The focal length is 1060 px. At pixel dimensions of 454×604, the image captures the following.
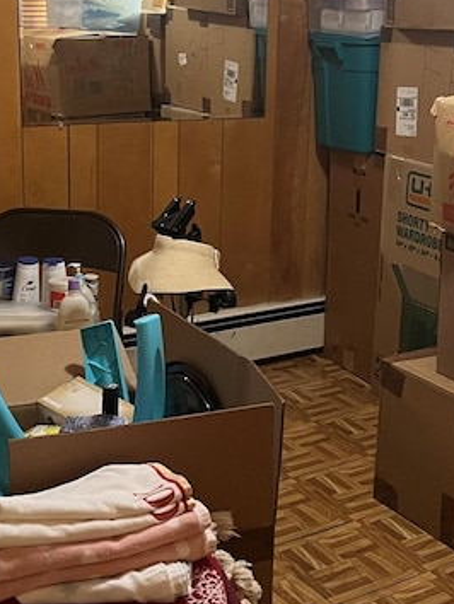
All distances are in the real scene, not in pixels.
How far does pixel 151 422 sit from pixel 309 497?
142 cm

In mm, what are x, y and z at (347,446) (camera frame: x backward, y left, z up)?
(-3258, -372, -443)

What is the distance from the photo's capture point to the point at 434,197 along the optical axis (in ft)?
8.54

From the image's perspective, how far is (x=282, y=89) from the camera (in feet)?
12.2

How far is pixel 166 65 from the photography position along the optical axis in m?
3.45

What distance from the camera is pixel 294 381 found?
12.4ft

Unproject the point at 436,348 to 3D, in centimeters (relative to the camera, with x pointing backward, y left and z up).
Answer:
(-286, -57, -13)

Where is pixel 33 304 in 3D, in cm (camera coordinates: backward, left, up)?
(-299, 53, -1)

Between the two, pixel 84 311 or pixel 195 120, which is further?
pixel 195 120

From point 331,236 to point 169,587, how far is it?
2.60 meters

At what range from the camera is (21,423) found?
6.51 ft

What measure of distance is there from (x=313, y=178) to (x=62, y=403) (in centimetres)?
217

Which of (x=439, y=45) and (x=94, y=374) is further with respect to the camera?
(x=439, y=45)

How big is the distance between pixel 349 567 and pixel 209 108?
169 centimetres

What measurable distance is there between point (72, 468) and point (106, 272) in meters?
1.86

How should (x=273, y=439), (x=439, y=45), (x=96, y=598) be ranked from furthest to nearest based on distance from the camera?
(x=439, y=45)
(x=273, y=439)
(x=96, y=598)

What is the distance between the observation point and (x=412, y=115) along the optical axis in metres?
3.35

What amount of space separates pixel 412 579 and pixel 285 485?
55 cm

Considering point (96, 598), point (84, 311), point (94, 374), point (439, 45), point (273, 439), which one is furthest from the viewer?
point (439, 45)

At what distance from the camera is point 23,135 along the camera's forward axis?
3.30 metres

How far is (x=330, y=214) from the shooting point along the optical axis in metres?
3.91

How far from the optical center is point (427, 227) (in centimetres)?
326

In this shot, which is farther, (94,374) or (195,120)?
(195,120)
